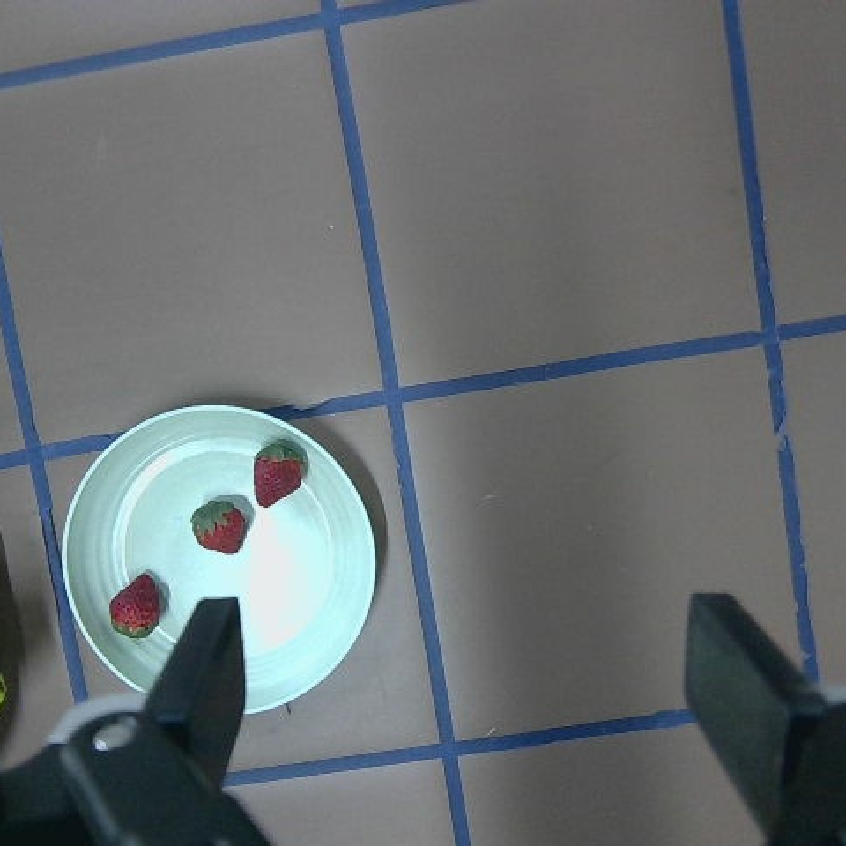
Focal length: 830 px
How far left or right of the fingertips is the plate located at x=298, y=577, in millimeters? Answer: Looks like 88 millimeters left.
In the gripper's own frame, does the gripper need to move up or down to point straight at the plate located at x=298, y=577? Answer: To aim directly at the plate located at x=298, y=577, the end effector must shift, in its own frame, down.
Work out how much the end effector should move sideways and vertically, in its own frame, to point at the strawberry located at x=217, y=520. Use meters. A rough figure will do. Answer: It's 0.13 meters left and 0.09 meters down in the gripper's frame.
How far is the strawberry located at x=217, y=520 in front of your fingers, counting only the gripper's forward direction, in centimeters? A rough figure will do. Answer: Approximately 33 centimeters.
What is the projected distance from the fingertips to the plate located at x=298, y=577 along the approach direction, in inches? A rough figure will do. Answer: Looks like 14 inches.
